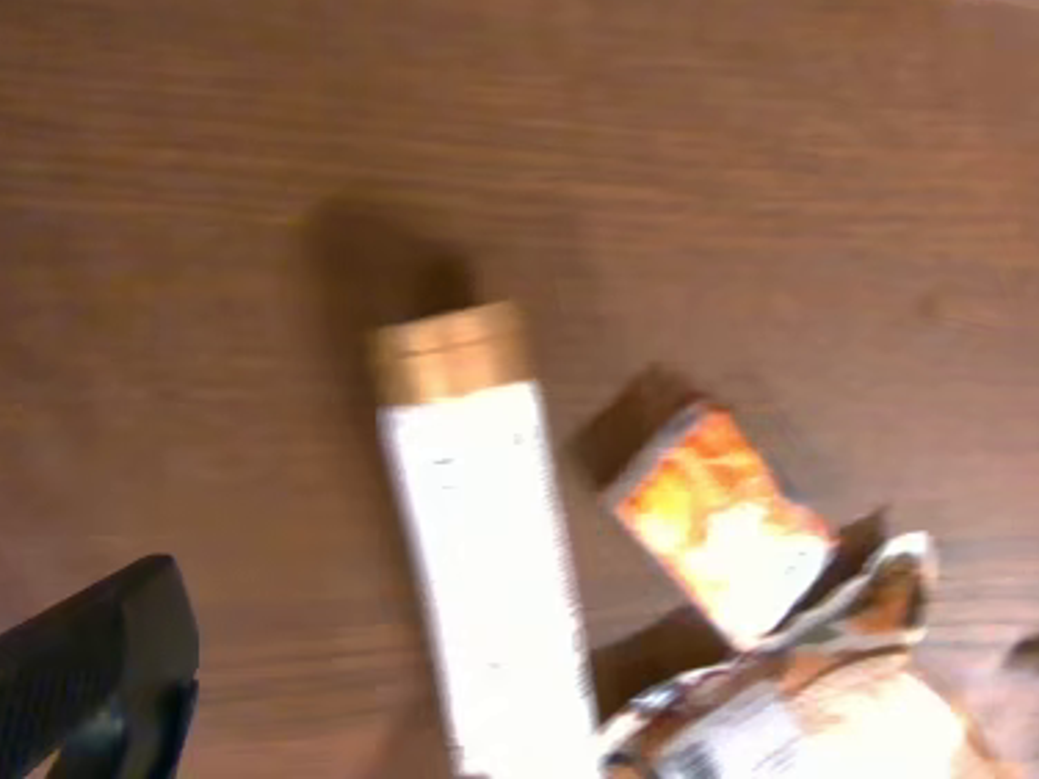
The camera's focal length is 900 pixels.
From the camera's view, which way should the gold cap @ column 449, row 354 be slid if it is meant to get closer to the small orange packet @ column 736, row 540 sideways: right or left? right
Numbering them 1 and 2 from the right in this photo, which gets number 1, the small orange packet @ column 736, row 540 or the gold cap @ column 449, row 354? the small orange packet
